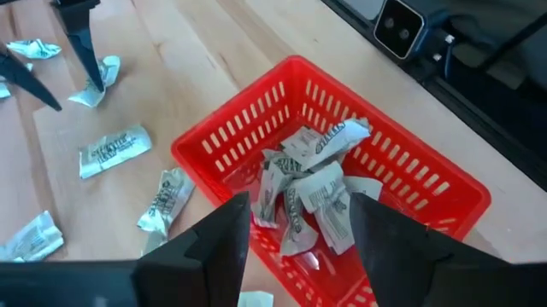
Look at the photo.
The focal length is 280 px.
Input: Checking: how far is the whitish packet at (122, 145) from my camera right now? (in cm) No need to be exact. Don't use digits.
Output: Twenty-three centimetres
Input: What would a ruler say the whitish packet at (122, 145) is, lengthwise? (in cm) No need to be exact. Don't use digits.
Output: Six centimetres
